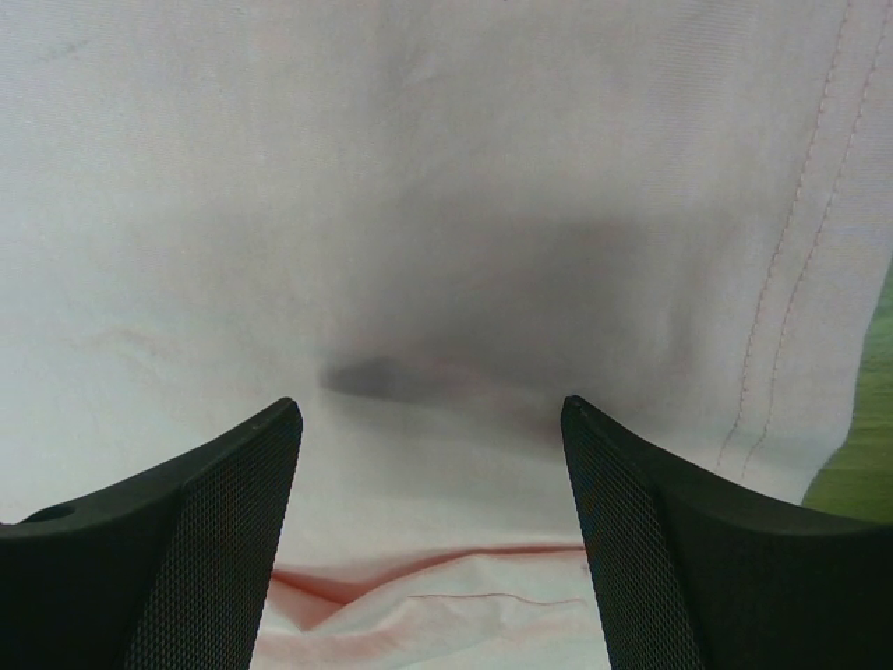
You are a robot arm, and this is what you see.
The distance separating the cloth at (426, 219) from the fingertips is 5 centimetres.
